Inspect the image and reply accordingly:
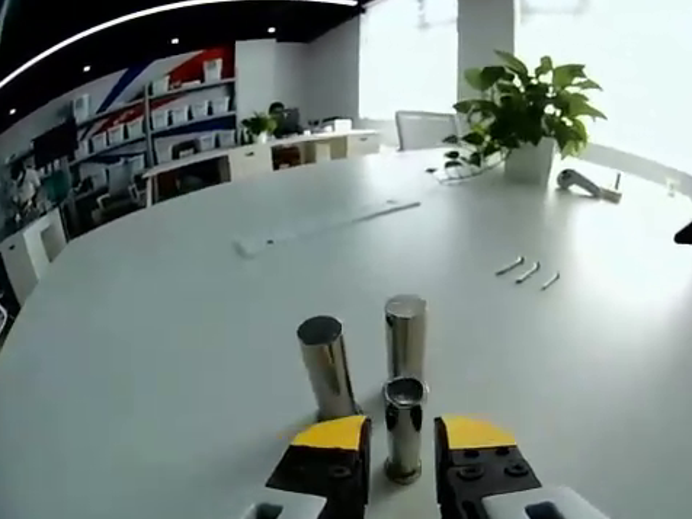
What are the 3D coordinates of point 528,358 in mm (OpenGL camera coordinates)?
(123, -67, -176)

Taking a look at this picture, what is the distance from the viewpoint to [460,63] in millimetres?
2339

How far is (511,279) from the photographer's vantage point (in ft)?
0.89

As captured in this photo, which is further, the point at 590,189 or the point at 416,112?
the point at 416,112

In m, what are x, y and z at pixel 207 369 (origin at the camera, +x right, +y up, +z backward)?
(-0.103, -0.076, -0.197)

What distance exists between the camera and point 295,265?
331 millimetres

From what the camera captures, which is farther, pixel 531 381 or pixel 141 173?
pixel 141 173

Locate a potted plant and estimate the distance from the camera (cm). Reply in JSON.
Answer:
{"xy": [528, 108], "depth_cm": 58.2}

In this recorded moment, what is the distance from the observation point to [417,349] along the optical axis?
0.455 feet

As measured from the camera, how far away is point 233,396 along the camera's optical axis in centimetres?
17.5

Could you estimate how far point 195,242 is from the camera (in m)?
0.44

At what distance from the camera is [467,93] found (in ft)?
7.96

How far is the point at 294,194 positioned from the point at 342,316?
44.6 cm

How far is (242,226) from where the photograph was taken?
474 millimetres

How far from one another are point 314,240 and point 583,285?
0.32 metres

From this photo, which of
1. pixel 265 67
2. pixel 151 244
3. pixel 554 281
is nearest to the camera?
pixel 554 281

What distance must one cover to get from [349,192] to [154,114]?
4.85m

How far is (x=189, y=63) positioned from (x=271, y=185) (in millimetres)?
5079
